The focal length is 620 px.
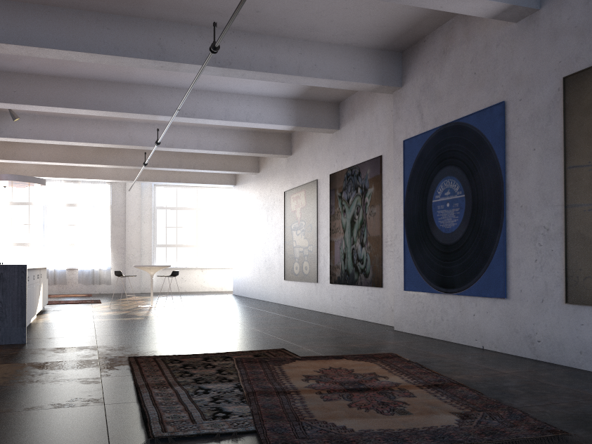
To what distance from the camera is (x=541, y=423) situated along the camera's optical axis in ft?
11.4

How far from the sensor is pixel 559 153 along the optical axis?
19.1 ft

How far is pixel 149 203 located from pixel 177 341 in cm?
1461

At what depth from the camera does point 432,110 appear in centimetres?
808

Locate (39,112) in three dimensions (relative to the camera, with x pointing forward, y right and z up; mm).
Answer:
(12585, -5042, 2151)

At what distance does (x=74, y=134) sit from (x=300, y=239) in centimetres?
513

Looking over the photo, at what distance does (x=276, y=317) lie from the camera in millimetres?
11082

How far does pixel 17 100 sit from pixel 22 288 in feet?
12.1

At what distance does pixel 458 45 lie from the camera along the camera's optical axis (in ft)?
24.7

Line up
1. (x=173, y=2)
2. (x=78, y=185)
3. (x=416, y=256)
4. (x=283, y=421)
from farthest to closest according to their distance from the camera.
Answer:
(x=78, y=185) > (x=416, y=256) > (x=173, y=2) > (x=283, y=421)

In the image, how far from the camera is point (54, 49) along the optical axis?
7486 millimetres

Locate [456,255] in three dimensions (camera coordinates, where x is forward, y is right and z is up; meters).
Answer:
(7.41, 1.93, -0.40)

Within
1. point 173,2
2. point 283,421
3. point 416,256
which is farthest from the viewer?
point 416,256

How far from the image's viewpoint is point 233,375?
522 cm

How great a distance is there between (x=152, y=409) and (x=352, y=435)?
1.35m

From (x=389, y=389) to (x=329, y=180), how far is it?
7.91 metres

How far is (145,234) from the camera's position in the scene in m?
21.6

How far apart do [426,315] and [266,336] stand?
213cm

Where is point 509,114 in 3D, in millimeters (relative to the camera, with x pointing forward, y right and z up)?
(6561, 2259, 1135)

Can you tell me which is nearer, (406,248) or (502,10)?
(502,10)

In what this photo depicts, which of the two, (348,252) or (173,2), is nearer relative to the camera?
(173,2)

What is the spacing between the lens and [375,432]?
336cm
